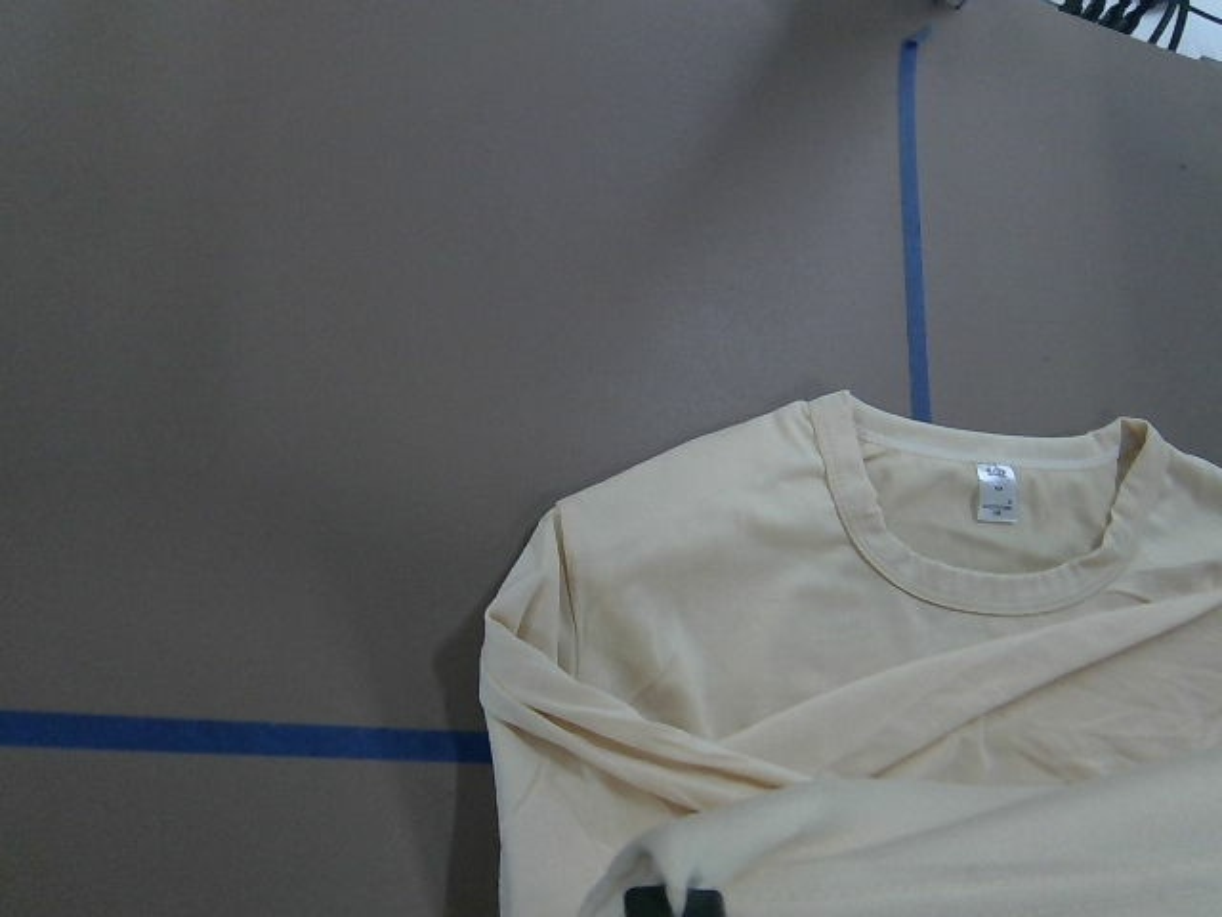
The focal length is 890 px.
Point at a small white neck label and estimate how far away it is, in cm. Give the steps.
Location: (999, 482)
Opposite edges: (997, 465), (997, 522)
Apparent size = 522 - 465 = 57 px
Real size: about 2.6 cm
Distance = focal length * real size / apparent size = 890 * 2.6 / 57 = 40.6 cm
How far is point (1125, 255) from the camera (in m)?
0.464
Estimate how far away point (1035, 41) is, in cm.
48.2
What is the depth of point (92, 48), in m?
0.318
